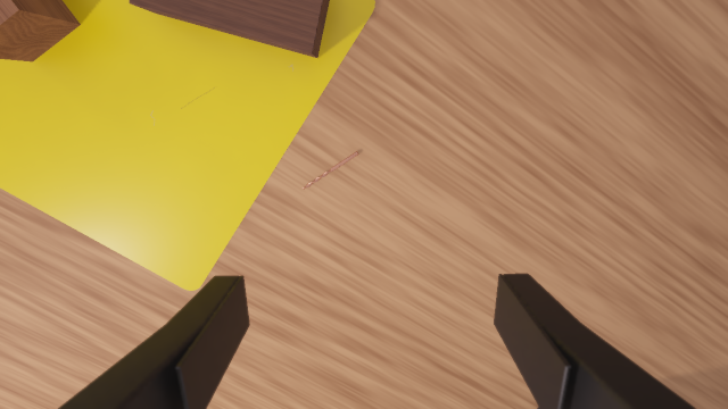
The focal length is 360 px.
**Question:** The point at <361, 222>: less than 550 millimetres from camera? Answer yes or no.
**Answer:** Yes

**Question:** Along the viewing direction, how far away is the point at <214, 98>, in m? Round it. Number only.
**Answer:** 0.26

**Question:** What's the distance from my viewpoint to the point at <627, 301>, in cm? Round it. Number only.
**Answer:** 32

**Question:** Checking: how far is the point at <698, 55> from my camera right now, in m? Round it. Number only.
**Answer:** 0.26

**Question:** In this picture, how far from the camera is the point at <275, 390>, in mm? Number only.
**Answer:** 345

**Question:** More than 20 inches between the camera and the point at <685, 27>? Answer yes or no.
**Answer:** No

